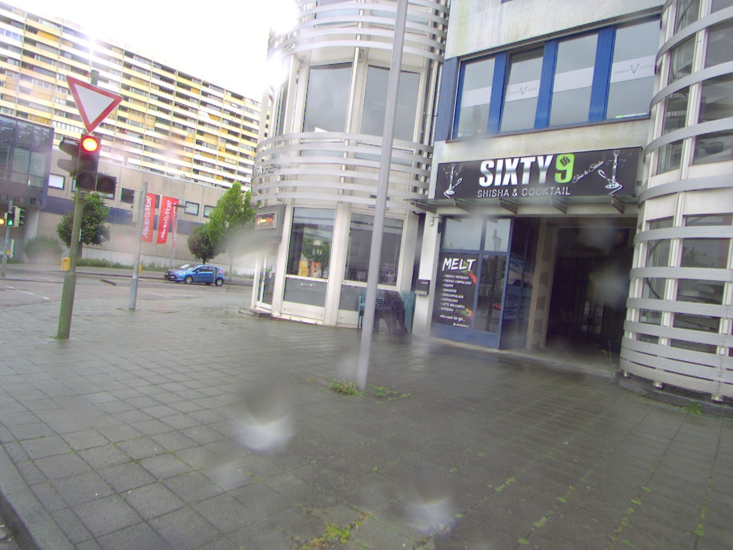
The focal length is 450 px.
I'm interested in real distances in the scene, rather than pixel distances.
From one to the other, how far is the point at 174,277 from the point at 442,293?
1011 inches

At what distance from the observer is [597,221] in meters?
11.1

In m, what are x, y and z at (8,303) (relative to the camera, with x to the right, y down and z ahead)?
(-8.65, 0.67, 10.90)

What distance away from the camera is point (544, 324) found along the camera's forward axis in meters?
12.4

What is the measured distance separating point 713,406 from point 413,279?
7.73 meters

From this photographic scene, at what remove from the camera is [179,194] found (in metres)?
56.0

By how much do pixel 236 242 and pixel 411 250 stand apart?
3534 cm

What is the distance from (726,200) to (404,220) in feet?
24.6

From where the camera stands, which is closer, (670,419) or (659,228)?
(670,419)

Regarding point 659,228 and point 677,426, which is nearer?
point 677,426

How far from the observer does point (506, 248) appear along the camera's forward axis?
1071 cm

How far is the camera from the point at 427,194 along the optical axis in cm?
1241

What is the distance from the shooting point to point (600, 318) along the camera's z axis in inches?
658

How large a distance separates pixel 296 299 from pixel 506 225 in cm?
619

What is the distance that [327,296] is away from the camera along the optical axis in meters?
12.5

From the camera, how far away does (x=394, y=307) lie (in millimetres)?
11308

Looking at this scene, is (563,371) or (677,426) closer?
(677,426)

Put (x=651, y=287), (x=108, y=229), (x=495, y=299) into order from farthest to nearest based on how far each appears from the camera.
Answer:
(x=108, y=229)
(x=495, y=299)
(x=651, y=287)

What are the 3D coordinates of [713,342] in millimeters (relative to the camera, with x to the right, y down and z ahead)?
(4808, 899, 6264)

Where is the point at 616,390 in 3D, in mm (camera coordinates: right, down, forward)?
(4035, 1790, 7261)

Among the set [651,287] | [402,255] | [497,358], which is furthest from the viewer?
[402,255]

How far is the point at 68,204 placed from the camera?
1916 inches

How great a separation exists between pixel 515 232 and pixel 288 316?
6.60 m
